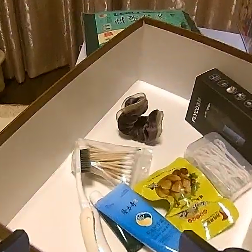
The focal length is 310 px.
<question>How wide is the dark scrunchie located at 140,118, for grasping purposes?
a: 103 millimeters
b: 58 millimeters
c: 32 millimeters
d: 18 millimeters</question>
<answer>b: 58 millimeters</answer>
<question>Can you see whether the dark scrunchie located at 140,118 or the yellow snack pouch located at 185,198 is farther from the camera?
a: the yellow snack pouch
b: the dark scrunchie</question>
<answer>b: the dark scrunchie</answer>
